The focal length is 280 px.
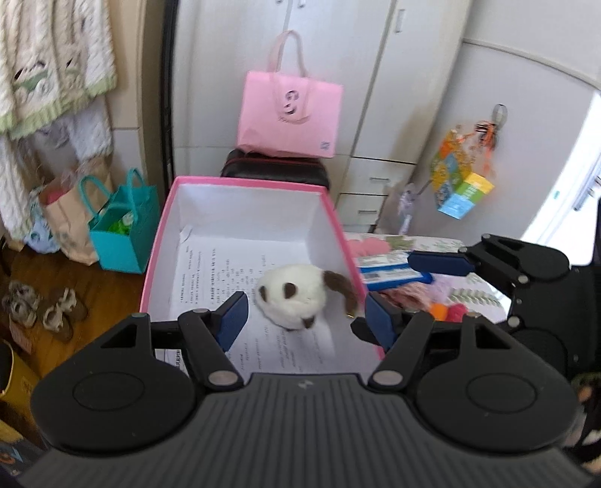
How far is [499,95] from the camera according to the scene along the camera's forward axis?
71.2 cm

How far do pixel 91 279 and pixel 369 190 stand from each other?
134.7 cm

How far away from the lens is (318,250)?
15.34 inches

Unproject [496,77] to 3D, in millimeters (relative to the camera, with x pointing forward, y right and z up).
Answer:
(710, 696, 563)

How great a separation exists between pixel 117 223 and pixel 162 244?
78.6 centimetres

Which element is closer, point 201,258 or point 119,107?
point 201,258

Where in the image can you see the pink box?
[158, 263]

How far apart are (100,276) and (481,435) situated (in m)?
1.361

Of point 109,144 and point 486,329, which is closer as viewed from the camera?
point 486,329

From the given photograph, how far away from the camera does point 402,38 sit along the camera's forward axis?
799 mm

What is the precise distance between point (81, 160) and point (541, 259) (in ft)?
4.175

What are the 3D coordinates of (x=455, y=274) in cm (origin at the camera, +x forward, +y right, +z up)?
(19.4, 11.8, -3.2)

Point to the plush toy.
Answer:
(293,297)

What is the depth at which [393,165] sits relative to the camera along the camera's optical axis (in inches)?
47.10

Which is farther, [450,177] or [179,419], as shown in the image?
[450,177]

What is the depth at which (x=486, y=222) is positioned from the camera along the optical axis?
796mm

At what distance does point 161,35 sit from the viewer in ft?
2.631

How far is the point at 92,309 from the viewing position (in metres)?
0.885

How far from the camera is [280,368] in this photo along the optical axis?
0.945ft
